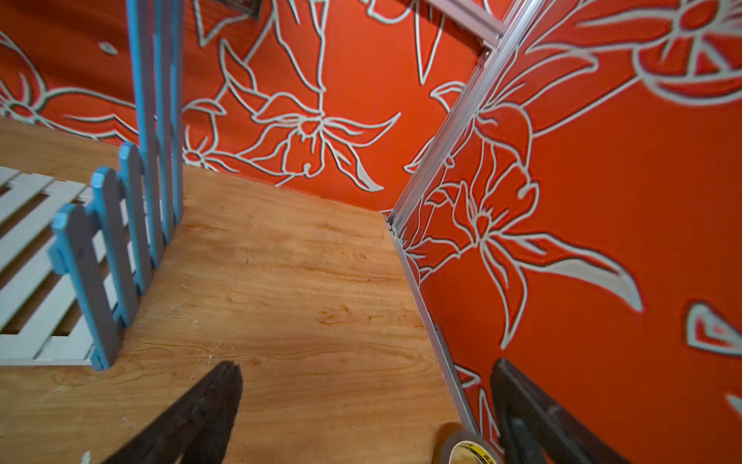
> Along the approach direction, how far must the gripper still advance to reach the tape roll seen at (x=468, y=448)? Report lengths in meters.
approx. 0.11 meters
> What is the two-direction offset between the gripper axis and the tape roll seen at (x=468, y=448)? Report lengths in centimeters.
13 centimeters to the right / 28 centimeters down
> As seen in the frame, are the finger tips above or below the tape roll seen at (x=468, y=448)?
above
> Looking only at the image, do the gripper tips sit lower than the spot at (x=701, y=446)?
no
